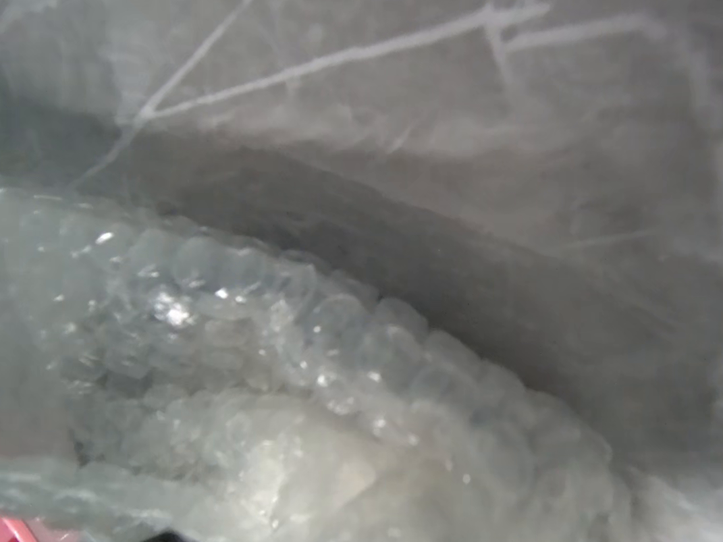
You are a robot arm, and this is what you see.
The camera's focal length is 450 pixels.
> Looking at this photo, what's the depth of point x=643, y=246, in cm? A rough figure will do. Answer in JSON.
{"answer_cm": 7}
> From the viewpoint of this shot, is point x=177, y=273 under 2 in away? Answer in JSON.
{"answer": false}
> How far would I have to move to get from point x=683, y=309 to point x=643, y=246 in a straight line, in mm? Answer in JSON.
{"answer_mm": 12}
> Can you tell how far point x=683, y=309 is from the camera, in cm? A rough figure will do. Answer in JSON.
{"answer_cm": 6}
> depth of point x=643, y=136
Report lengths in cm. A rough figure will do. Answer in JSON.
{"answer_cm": 6}
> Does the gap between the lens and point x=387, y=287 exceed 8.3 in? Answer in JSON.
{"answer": false}
